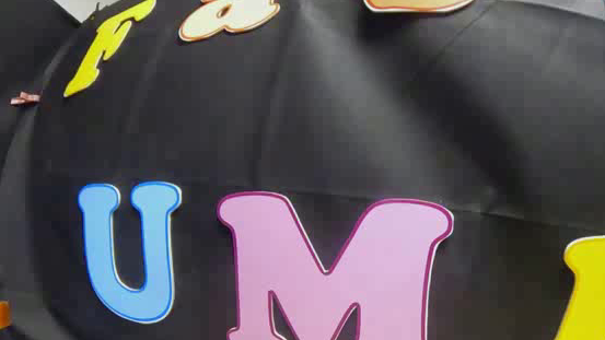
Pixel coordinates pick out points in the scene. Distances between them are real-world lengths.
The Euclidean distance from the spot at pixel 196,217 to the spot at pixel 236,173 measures 10.9 cm.
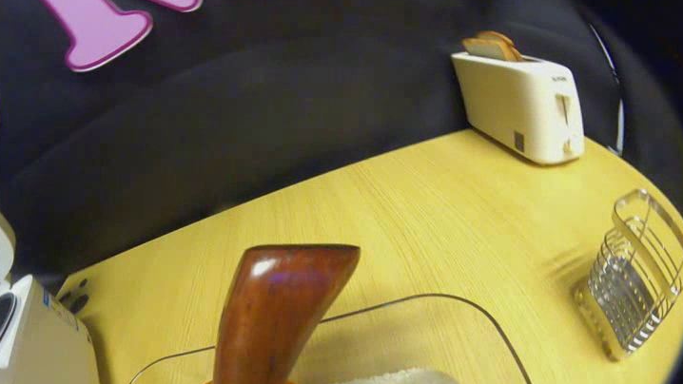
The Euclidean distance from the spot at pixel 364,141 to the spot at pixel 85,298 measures 62.7 cm.
